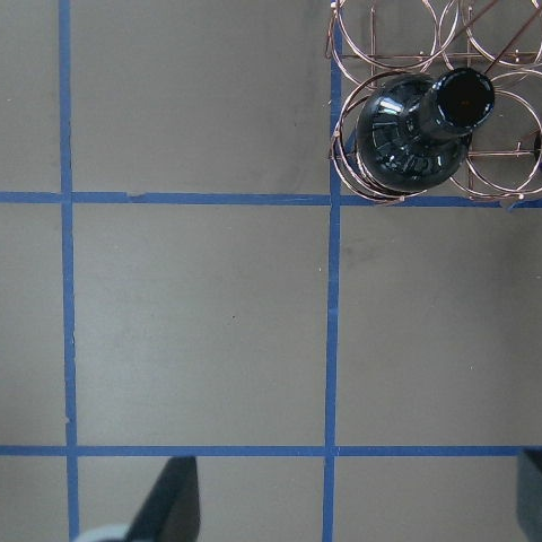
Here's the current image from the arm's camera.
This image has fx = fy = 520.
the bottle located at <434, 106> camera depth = 0.229 metres
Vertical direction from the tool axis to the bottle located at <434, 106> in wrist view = up
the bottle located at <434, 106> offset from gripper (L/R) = right 0.040 metres
